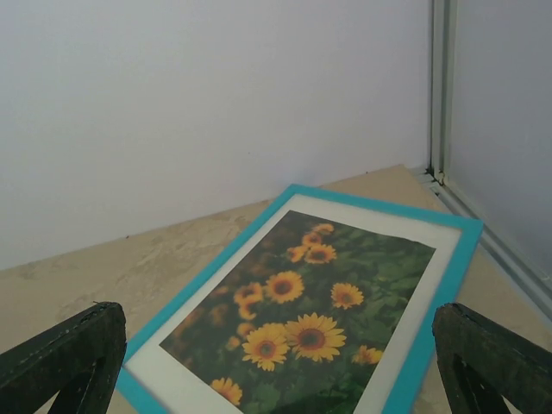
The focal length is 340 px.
Q: depth of point (387,345)
Give it in centimeters.
A: It's 37.7 cm away.
Q: Find the distance between point (47,53) and point (380,271). Give it in centimeters.
A: ~57.0 cm
Q: Tell me the distance from the viewpoint to point (403,135). Give it in centimeters.
A: Maybe 62.9 cm.
Q: distance from camera to point (47,53) (centimeters)?
A: Maybe 49.1 cm.
Q: Could you estimate how far point (454,57) is from the camera (centimeters)?
A: Roughly 50.9 cm from the viewpoint.
Q: Work out how far point (380,271) is from the camera's viewpoint. Give it in centimeters.
A: Maybe 45.4 cm.
